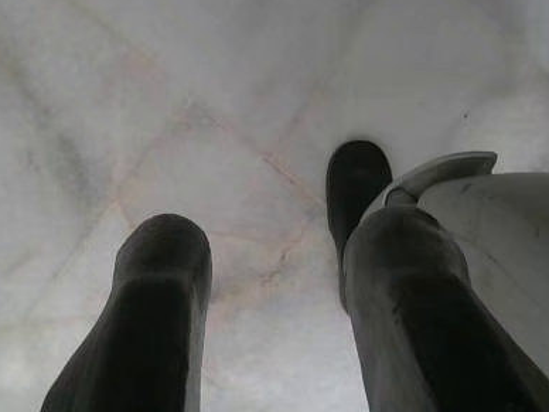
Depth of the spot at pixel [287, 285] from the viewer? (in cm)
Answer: 60.2cm
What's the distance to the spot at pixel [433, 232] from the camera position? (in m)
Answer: 0.092m
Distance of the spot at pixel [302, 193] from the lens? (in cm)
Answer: 59.1cm
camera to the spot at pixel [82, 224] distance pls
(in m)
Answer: 0.606m
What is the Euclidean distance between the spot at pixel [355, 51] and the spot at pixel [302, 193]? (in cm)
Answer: 14.9cm
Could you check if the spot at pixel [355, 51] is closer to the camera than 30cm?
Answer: no
